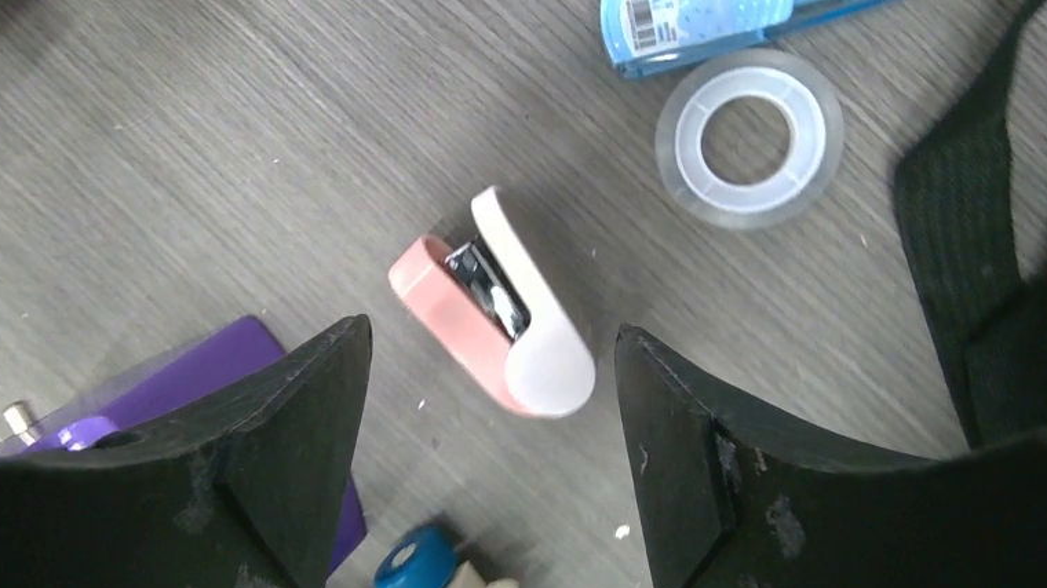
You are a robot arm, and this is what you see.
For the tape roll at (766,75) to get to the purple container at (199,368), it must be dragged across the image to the left.
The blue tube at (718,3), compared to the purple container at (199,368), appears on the right side in the image.
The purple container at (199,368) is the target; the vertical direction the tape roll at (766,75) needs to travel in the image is down.
